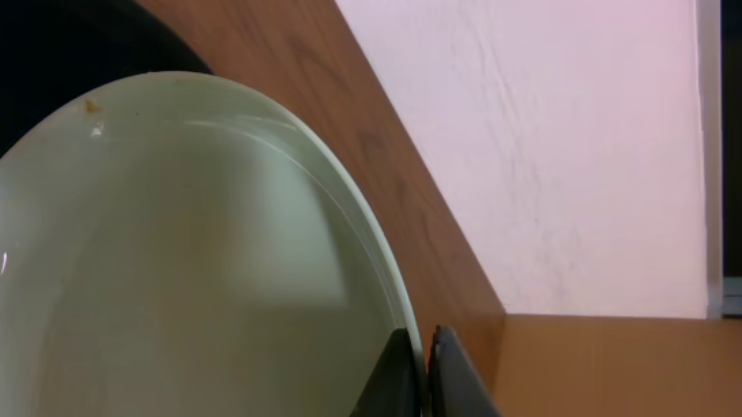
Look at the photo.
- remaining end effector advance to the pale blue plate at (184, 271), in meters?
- 0.047 meters.
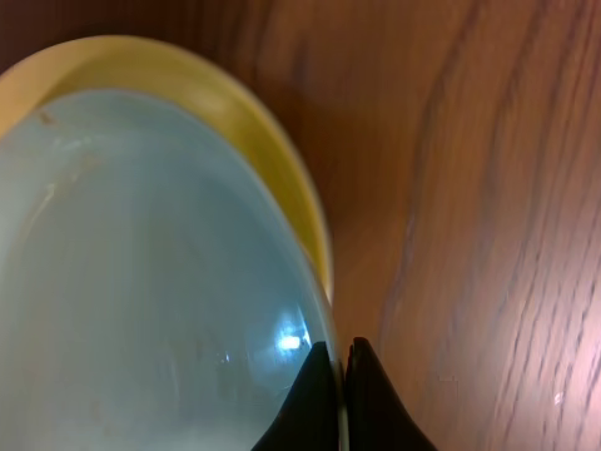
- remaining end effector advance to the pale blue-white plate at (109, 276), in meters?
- 0.049 meters.
